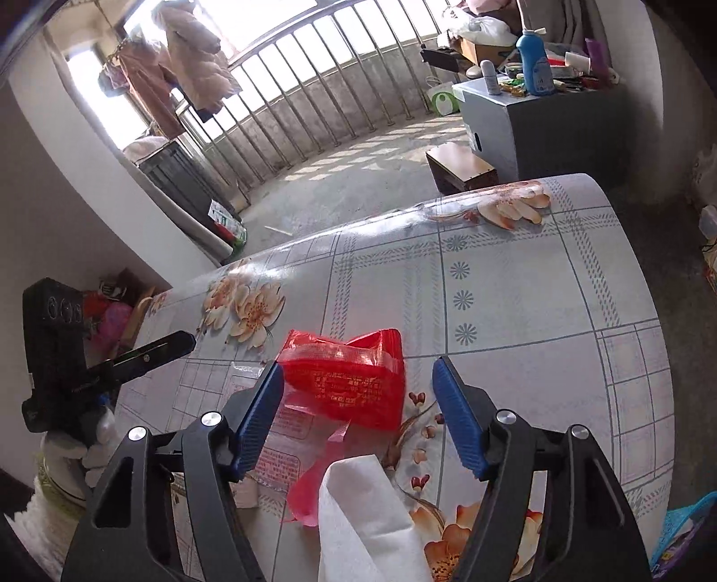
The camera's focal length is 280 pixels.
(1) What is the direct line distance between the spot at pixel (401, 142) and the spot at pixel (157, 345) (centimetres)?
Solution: 170.0 centimetres
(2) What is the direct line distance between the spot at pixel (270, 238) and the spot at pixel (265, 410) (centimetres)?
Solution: 145.9 centimetres
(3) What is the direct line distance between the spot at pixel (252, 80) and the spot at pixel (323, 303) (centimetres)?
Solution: 213.2 centimetres
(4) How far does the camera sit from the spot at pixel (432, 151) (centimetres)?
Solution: 89.2 centimetres
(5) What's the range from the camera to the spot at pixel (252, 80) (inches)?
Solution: 57.3 inches
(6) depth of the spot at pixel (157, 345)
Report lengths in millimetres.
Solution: 160 millimetres
